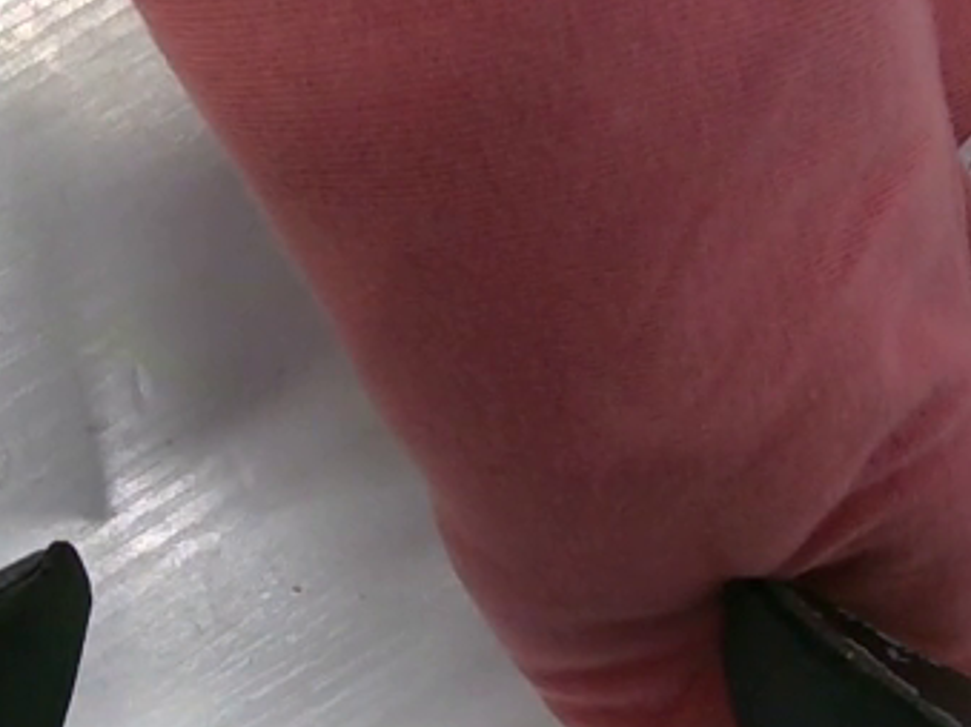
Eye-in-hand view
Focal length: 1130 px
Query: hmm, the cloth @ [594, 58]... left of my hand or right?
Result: right
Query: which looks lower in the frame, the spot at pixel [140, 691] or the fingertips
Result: the spot at pixel [140, 691]
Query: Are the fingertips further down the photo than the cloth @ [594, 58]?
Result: yes
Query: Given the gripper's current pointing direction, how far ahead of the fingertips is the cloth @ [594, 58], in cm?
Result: 1.3 cm
